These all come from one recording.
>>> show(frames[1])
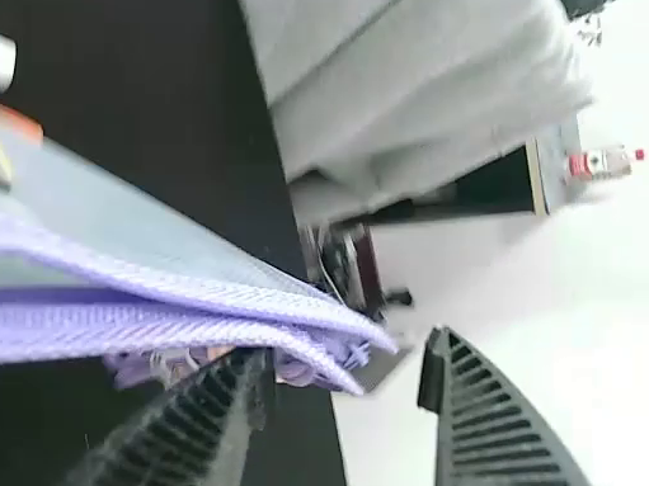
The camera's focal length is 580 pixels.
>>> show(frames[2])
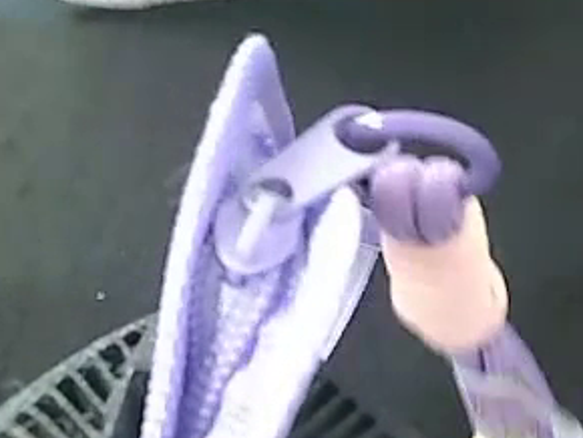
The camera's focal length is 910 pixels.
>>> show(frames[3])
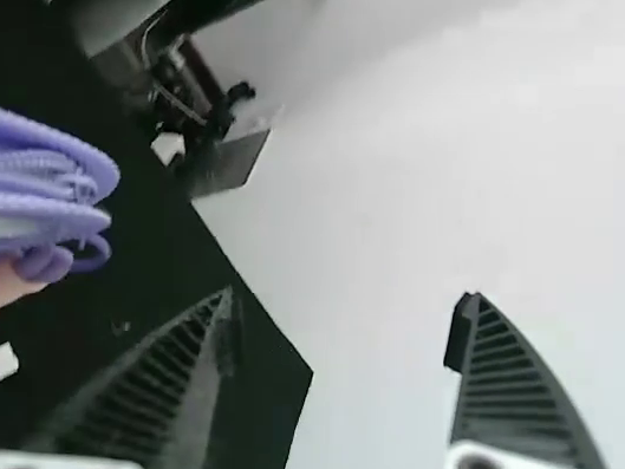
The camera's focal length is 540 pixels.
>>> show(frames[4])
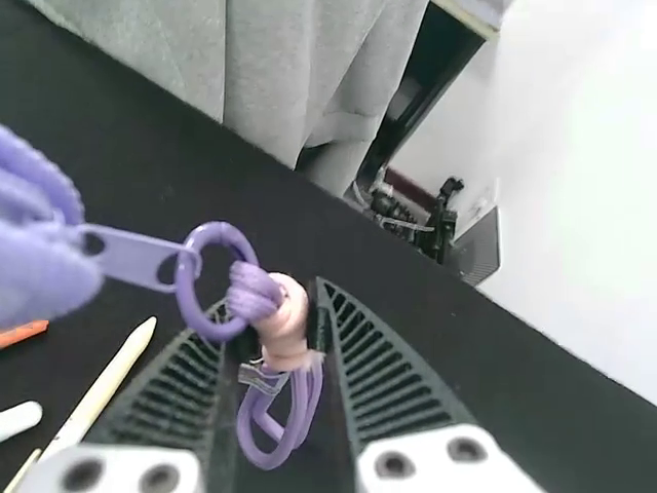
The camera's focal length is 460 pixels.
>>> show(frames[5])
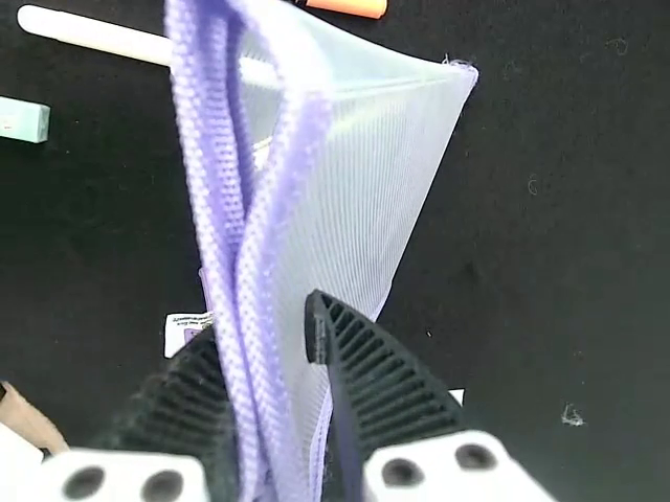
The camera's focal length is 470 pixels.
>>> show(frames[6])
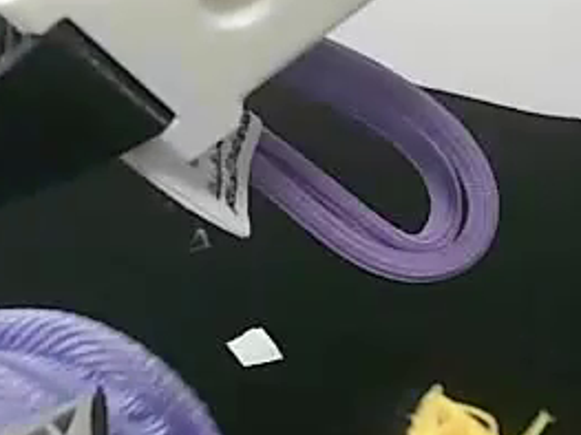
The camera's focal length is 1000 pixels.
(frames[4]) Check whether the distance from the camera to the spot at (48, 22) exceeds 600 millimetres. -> No
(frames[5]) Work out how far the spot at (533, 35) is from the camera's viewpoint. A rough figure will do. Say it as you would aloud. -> Two hundred forty-nine millimetres
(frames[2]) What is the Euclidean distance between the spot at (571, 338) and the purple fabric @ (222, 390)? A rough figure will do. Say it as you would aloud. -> Two hundred sixty-seven millimetres
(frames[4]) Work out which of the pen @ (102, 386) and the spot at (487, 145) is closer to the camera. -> The pen @ (102, 386)
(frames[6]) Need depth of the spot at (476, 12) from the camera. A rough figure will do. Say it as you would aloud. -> Eight hundred forty-four millimetres
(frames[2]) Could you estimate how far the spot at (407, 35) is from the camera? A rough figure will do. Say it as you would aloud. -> Four hundred fifty millimetres
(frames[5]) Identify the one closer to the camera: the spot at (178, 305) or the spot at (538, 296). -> The spot at (178, 305)
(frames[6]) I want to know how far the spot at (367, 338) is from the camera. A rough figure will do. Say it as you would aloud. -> Five hundred twenty-four millimetres
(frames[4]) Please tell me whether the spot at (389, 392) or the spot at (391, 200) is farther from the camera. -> The spot at (391, 200)
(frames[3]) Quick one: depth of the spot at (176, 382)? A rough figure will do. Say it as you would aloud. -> Ninety-six millimetres
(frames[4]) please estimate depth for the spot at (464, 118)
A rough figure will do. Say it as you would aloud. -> One thousand six hundred fifteen millimetres
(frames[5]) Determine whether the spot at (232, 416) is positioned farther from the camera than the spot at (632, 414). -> No
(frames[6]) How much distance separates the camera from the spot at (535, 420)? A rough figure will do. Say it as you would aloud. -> Four hundred seventy-nine millimetres
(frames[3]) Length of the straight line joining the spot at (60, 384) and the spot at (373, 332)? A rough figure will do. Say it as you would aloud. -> Three hundred ninety-three millimetres
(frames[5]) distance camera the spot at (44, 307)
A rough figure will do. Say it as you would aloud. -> Two hundred forty-five millimetres
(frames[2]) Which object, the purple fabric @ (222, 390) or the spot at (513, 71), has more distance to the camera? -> The spot at (513, 71)
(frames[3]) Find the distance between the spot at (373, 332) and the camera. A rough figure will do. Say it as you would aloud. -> Six hundred ninety millimetres
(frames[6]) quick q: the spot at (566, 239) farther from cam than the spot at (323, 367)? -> Yes
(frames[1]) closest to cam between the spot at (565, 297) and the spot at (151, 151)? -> The spot at (151, 151)
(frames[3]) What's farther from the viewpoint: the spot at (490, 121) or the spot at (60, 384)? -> The spot at (490, 121)
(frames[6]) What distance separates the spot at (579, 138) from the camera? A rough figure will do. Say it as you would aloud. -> Seven hundred two millimetres
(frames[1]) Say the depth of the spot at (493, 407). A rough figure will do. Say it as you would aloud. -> One hundred six millimetres
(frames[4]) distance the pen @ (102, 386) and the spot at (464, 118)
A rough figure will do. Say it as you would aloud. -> One thousand five hundred eighty-six millimetres
